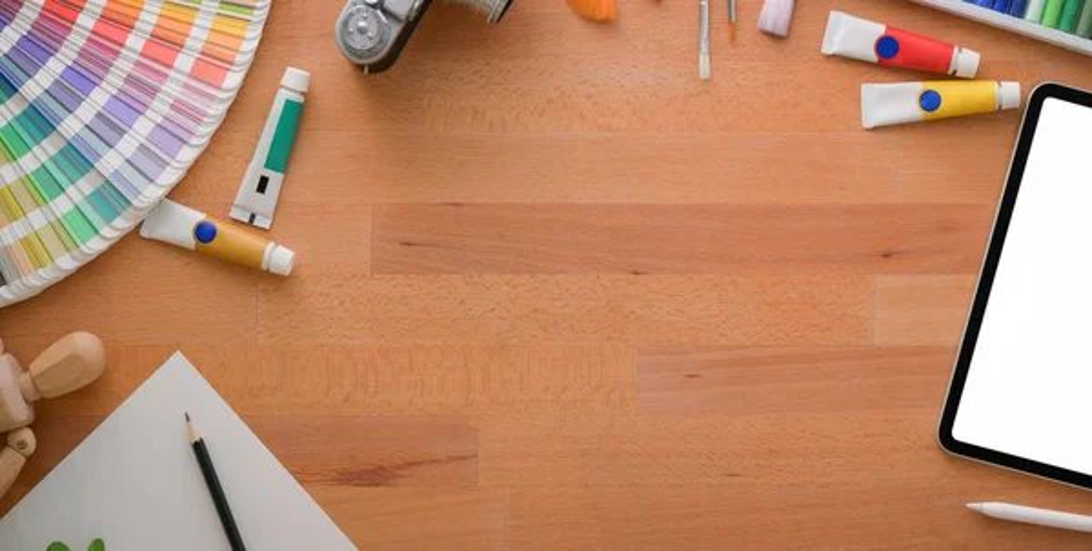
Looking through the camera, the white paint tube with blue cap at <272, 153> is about 1050 mm away.
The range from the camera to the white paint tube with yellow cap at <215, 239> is 1045 mm.
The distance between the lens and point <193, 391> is 1058 mm.
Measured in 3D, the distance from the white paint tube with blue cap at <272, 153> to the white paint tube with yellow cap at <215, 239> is 68 mm.
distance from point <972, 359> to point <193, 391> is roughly 521 mm
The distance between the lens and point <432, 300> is 1061 mm.
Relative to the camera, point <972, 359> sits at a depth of 1057 mm.
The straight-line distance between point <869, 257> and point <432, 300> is 295 mm.
